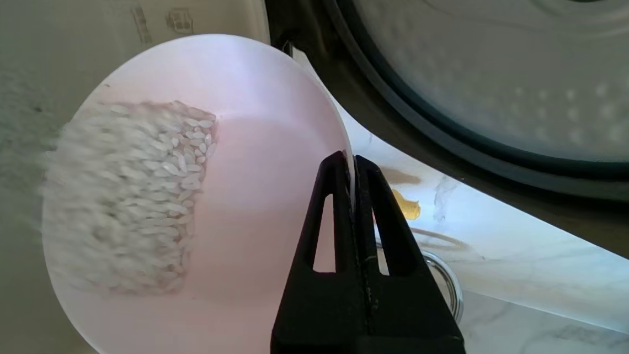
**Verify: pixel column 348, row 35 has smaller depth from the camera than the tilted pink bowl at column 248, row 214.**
No

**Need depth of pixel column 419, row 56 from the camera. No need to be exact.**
Around 19 cm

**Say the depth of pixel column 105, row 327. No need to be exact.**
Around 15 cm

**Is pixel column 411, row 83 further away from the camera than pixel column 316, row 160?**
Yes

